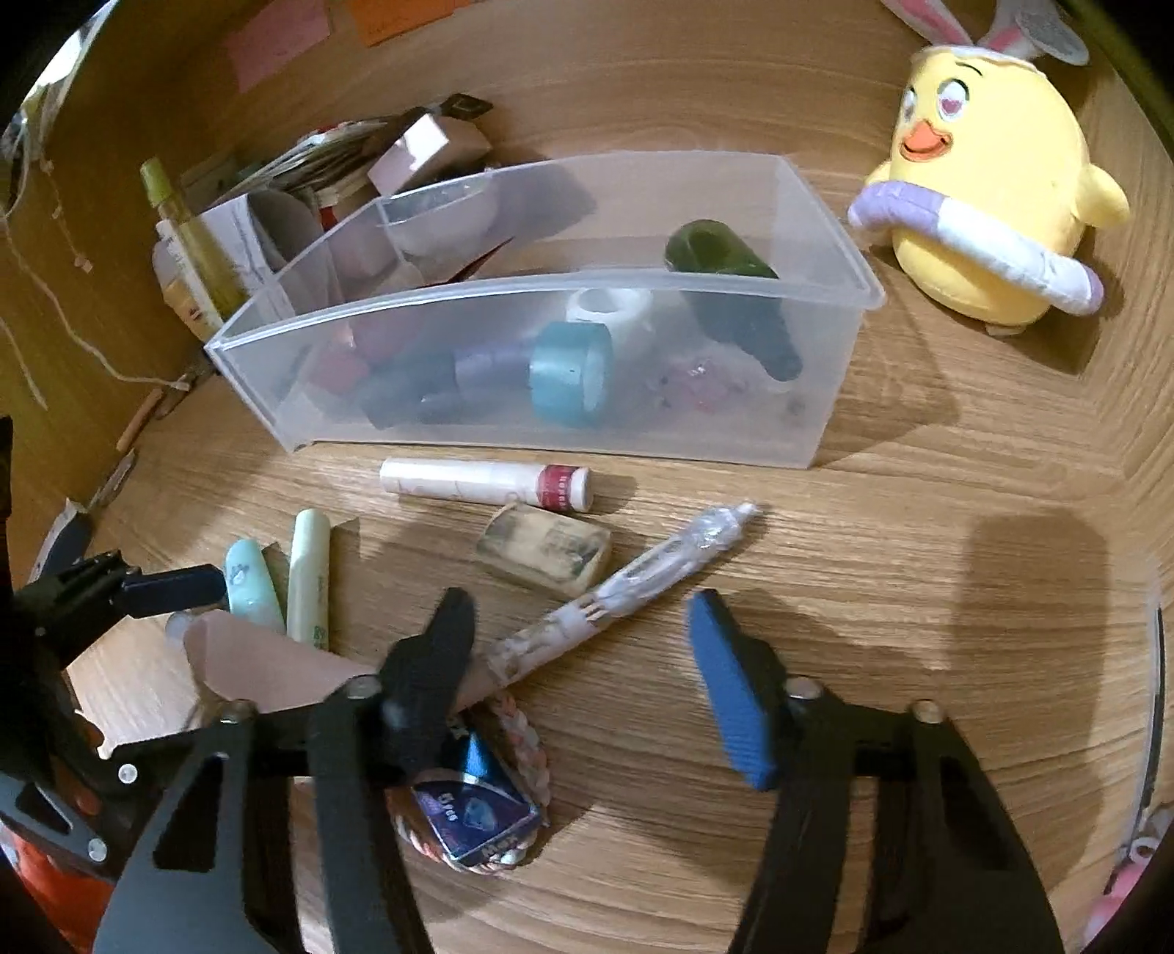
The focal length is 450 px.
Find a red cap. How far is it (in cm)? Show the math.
Pixel: (564, 488)
Edge pixels: (537, 488), (591, 488)
Span in the image = 591 - 537 = 54 px
Actual span ≈ 1.8 cm
Depth = focal length × actual span / span in the image = 450 × 1.8 / 54 = 15.0 cm
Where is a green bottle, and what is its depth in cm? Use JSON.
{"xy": [727, 257], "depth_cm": 17.0}
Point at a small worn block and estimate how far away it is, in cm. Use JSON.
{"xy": [547, 551], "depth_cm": 13.7}
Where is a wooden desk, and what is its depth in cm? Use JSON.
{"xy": [918, 588], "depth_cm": 11.4}
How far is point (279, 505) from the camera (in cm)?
18.9
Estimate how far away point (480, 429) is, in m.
0.173
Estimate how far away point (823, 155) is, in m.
0.233
